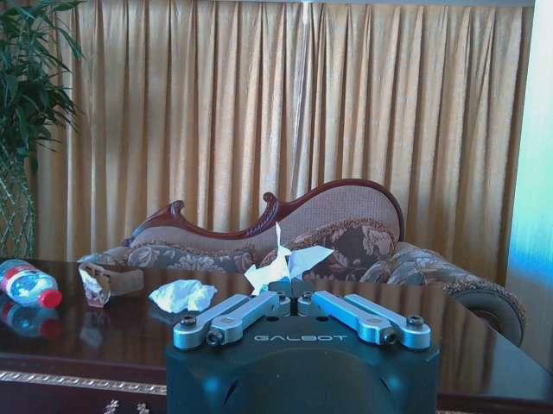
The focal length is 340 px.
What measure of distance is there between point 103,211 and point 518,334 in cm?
267.7

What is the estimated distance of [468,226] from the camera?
254.2cm

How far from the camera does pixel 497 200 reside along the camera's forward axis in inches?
97.82

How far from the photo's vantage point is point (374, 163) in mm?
2554

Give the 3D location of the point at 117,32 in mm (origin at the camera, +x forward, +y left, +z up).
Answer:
(2526, 1170, 1337)

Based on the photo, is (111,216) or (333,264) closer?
(333,264)

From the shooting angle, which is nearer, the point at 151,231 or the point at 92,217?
the point at 151,231

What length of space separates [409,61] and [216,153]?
157.9cm

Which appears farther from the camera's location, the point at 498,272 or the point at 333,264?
the point at 498,272

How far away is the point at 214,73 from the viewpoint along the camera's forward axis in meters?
2.522

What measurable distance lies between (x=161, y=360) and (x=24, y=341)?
215 millimetres

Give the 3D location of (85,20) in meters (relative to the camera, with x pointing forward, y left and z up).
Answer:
(2.521, 1.415, 1.426)

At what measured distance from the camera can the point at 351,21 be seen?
2.473 meters

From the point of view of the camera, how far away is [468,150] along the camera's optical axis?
8.213ft

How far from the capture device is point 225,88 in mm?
2524

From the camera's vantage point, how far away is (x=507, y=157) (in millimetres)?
2449

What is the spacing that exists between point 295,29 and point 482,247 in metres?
2.145
